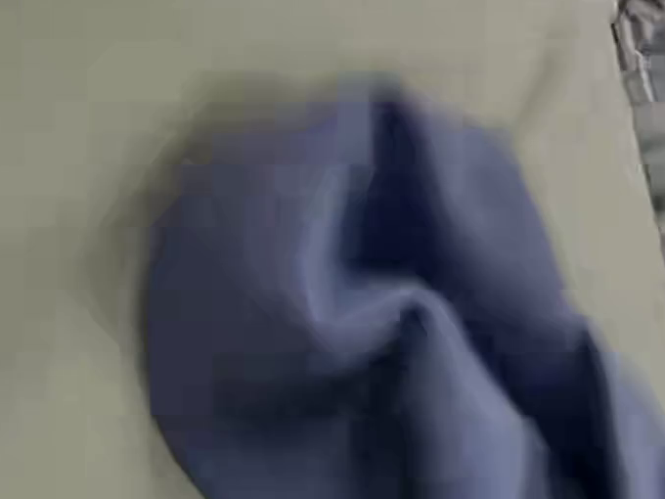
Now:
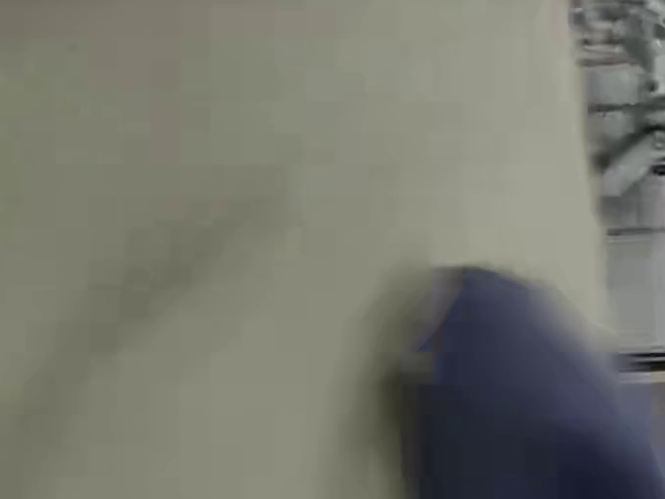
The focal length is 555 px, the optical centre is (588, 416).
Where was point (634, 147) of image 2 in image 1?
out of view
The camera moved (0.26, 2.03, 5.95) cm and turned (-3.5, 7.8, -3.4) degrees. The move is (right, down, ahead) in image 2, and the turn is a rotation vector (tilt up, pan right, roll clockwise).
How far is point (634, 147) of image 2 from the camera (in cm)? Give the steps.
Match in image 1: out of view, so can't triangulate
Estimated depth ≈ 243.8 cm
